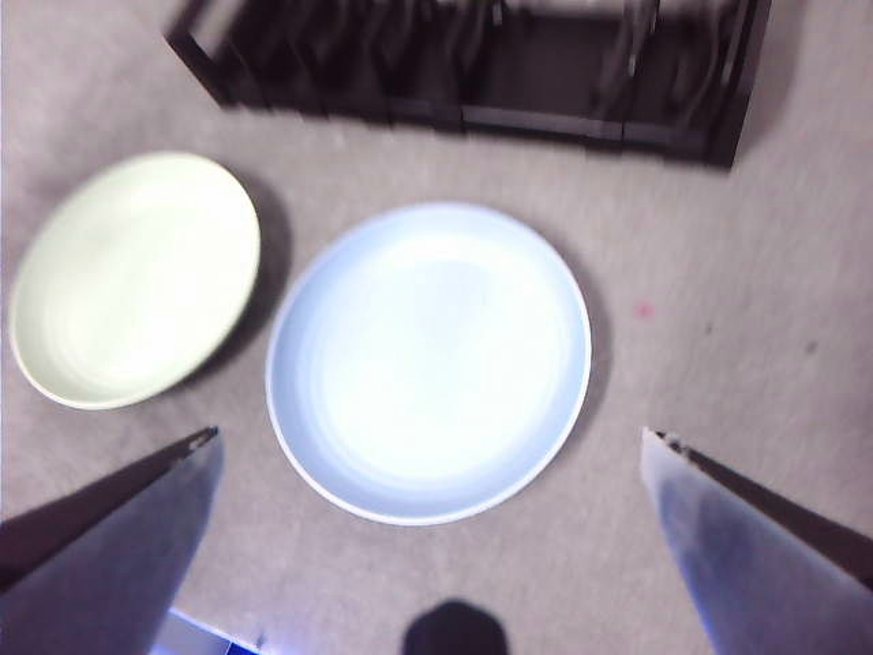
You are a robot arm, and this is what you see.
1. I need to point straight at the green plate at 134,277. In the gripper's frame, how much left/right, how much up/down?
Shift 236 millimeters to the left and 63 millimeters down.
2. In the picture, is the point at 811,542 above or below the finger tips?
The point at 811,542 appears below the finger tips in the picture.
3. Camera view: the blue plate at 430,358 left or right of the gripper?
Easy: left.
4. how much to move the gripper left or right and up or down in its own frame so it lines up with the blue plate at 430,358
To line the gripper up with the blue plate at 430,358 in its own frame, it should move 10 millimeters to the left and 87 millimeters down.
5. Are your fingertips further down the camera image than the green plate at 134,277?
Yes.
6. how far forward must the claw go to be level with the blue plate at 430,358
Estimated 238 millimeters.
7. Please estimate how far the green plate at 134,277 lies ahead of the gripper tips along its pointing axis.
Approximately 334 millimeters.
